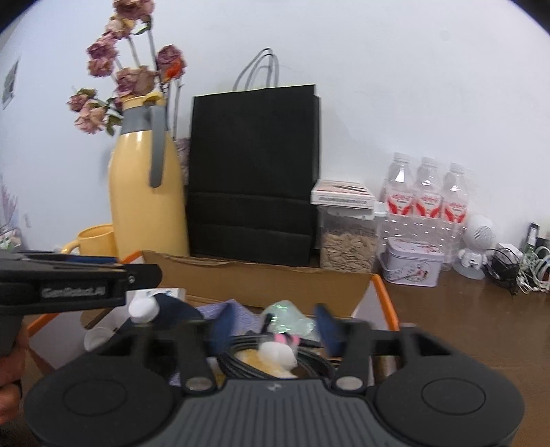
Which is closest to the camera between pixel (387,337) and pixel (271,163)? pixel (387,337)
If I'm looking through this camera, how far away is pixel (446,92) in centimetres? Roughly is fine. 38 centimeters
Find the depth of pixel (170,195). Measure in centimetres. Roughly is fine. 39 centimeters
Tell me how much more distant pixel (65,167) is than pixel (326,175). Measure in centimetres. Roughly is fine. 20 centimeters
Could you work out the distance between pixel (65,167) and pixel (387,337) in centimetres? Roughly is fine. 114 centimeters
